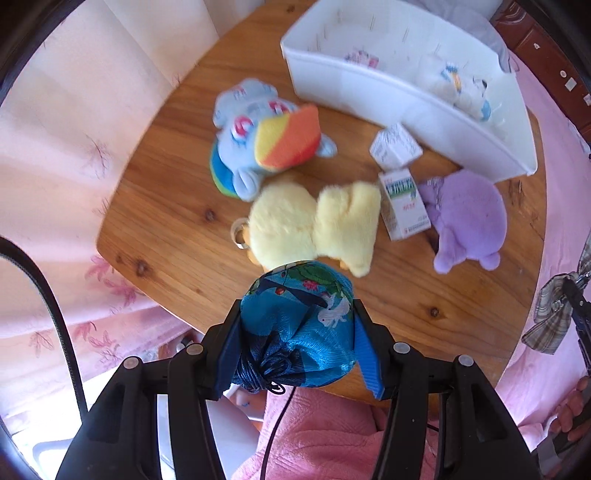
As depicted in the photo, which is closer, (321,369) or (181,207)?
(321,369)

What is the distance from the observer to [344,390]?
21.3 centimetres

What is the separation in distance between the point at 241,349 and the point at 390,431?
7.3cm

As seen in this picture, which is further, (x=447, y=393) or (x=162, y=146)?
(x=162, y=146)

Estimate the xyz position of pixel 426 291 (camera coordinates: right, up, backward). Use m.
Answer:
(0.143, -0.051, -0.216)

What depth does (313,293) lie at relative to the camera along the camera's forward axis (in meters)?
0.10

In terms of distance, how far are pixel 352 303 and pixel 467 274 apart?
21.1 centimetres

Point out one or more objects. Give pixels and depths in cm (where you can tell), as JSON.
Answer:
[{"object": "light blue plush", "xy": [266, 137]}, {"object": "lilac plush", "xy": [469, 218]}, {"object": "dark blue cord", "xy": [268, 373]}, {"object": "bin", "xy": [399, 96]}, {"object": "pouch", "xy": [303, 325], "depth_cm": 9.4}, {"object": "pale yellow plush", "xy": [314, 225]}]

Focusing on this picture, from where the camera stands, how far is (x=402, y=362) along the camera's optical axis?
64mm

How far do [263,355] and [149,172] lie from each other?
0.25 m

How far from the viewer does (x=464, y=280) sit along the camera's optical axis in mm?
217

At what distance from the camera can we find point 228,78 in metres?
0.23

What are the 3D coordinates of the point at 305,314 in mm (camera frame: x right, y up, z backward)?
(5, -30, -96)

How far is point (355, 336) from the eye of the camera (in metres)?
0.10

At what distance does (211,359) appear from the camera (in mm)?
70

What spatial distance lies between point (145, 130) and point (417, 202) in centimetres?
35.2

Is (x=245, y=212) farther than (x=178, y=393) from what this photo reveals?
Yes

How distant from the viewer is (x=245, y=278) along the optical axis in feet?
0.72
